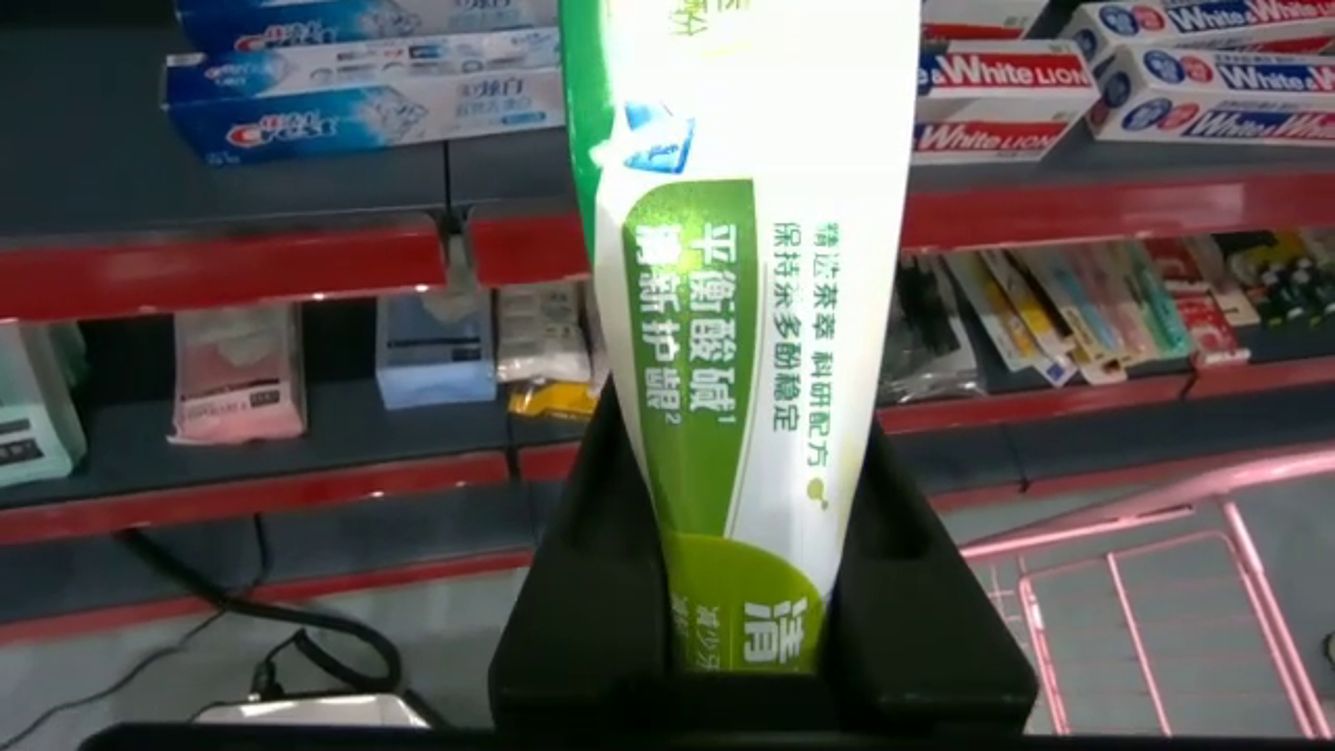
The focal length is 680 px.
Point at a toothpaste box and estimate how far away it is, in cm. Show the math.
Location: (1008, 92)
Endpoints: (1005, 42), (1005, 159)
Apparent span = 159 − 42 = 117 px
Real span ≈ 6.5 cm
Depth = focal length × real span / apparent span = 680 × 6.5 / 117 = 37.8 cm
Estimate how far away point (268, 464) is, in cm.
71.0
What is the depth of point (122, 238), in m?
0.328
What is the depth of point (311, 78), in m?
0.330
